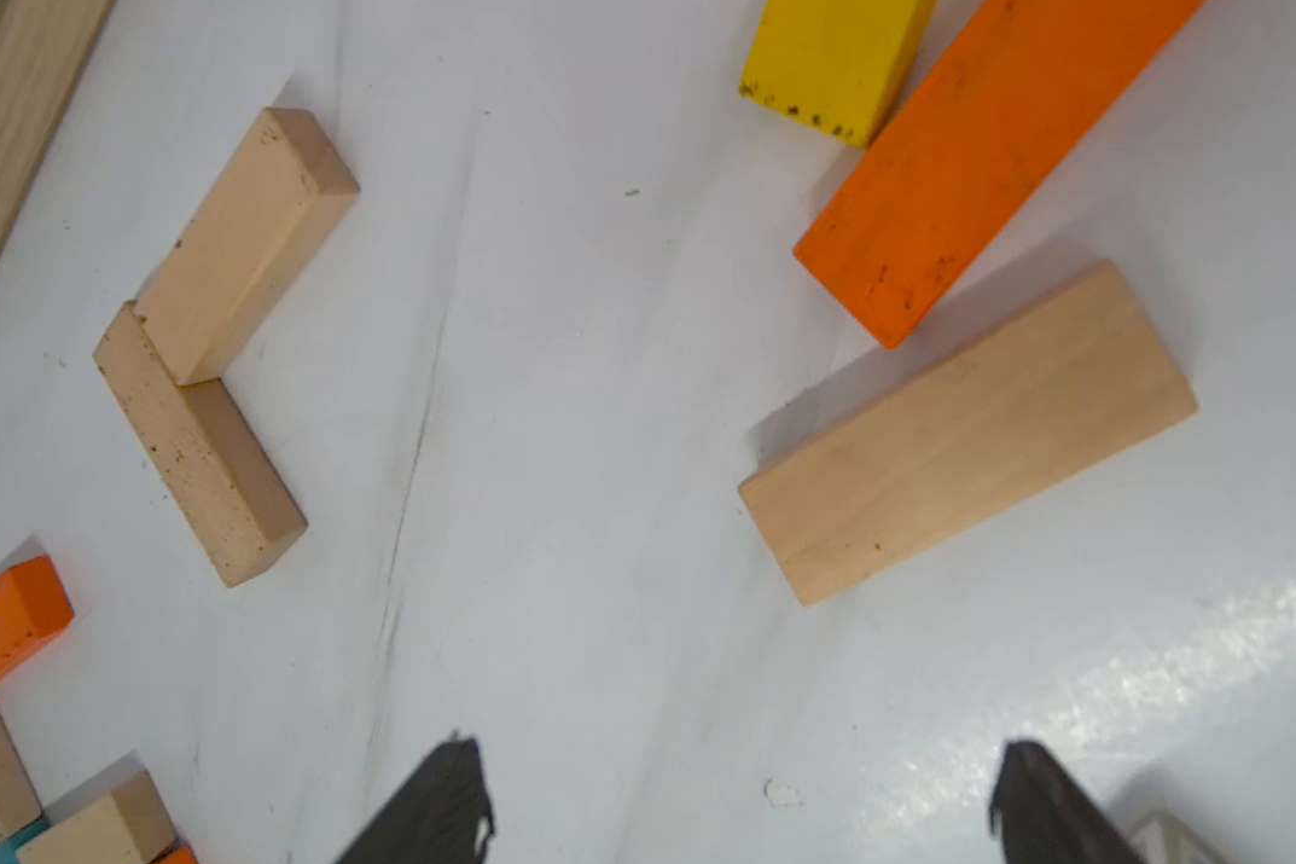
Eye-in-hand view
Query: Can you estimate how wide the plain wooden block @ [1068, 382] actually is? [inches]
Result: 1.2 in
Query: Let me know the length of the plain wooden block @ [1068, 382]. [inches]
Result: 3.5 in
